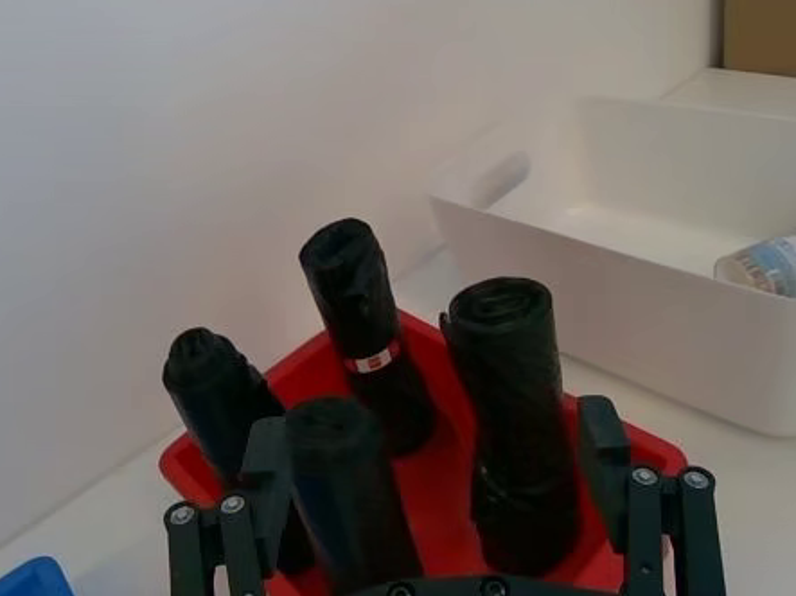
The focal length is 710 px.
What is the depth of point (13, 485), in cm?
46.1
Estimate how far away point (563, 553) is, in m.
0.371
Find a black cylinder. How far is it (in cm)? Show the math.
Position in the image: (342, 261)
Endpoints: (339, 349), (399, 327)
Apparent size = √((399 − 339)² + (349 − 327)²) = 64 px
True size ≈ 3.7 cm
Distance = focal length × true size / apparent size = 710 × 3.7 / 64 = 41.0 cm
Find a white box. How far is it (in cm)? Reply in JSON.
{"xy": [606, 200], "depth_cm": 63.9}
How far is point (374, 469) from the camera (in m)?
0.272
